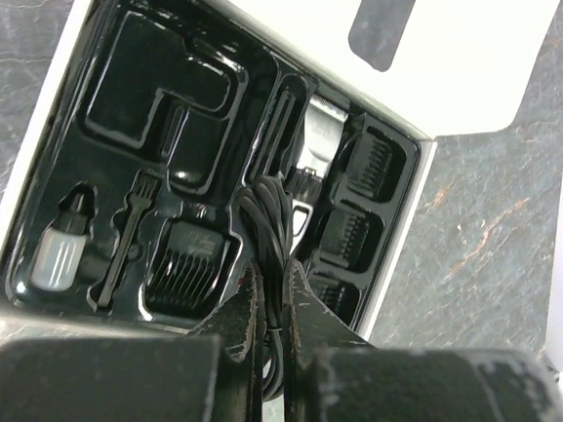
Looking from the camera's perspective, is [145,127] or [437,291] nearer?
[145,127]

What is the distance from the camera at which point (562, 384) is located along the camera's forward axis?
658 mm

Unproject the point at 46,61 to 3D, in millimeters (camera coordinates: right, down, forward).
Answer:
(-143, -91, 232)

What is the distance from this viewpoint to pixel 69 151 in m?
0.199

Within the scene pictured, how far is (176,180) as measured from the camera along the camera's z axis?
0.841ft

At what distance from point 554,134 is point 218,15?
0.514 meters

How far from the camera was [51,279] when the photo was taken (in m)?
0.204

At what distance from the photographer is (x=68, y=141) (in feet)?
0.649

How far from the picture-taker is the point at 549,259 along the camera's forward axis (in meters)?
0.580

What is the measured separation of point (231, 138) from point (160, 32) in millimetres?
81

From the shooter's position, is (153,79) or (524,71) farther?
(524,71)

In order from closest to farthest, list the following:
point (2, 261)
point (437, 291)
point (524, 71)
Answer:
point (2, 261)
point (524, 71)
point (437, 291)

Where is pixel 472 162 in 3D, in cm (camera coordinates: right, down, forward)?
(22.5, -5.7, 44.9)

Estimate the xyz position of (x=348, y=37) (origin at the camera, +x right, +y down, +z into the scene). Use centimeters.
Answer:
(4.6, -11.9, 26.3)

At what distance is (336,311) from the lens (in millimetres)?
315

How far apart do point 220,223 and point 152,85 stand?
101 millimetres

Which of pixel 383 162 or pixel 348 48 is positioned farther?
pixel 383 162

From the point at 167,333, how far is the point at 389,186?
206 mm

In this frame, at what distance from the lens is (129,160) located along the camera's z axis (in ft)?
0.711

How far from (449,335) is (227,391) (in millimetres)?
507

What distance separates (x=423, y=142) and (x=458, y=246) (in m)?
0.193

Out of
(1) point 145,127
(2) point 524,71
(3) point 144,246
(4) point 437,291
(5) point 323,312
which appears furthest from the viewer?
(4) point 437,291

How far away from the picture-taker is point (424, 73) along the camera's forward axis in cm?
30.3
